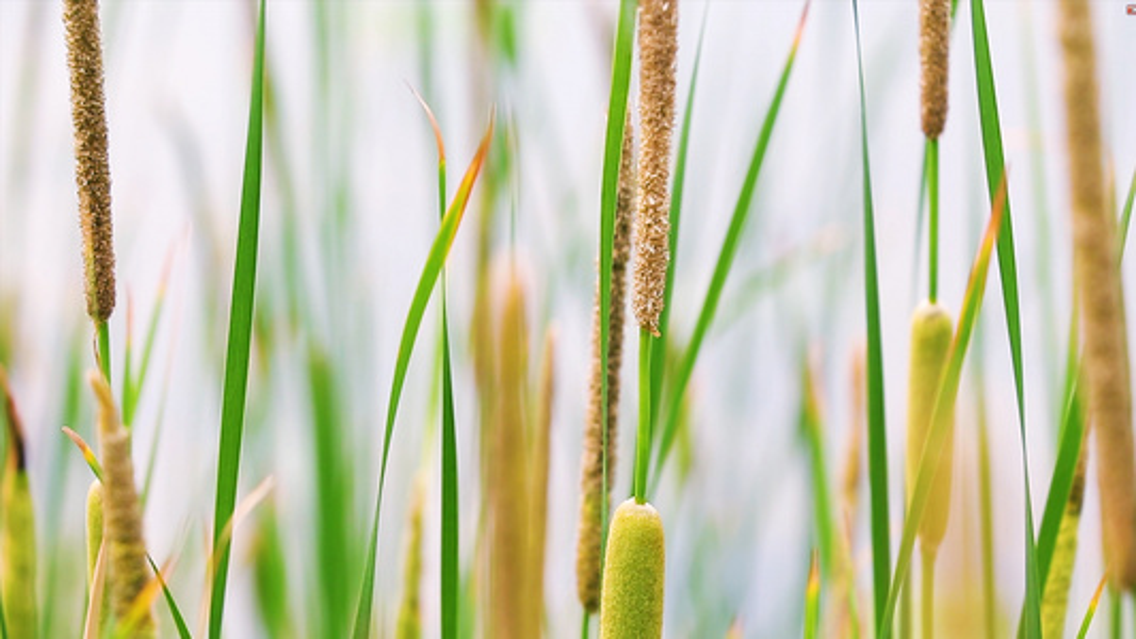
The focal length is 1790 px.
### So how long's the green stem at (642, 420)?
55 millimetres

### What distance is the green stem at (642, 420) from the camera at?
568 millimetres

